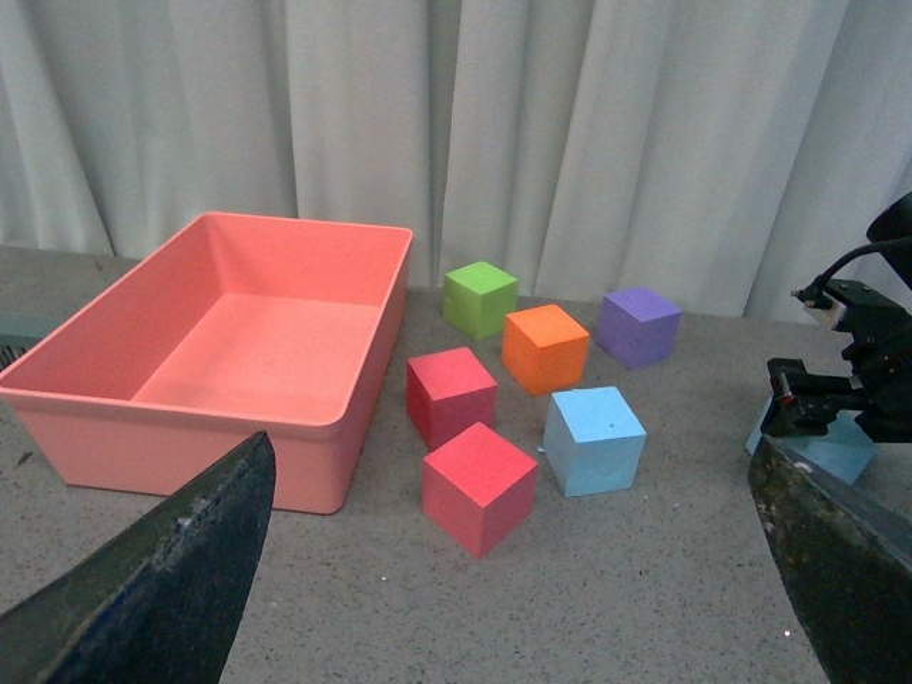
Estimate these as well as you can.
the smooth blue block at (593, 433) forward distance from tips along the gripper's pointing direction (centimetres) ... 26.2
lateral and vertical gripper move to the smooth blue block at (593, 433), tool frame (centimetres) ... right 9.5, down 20.3
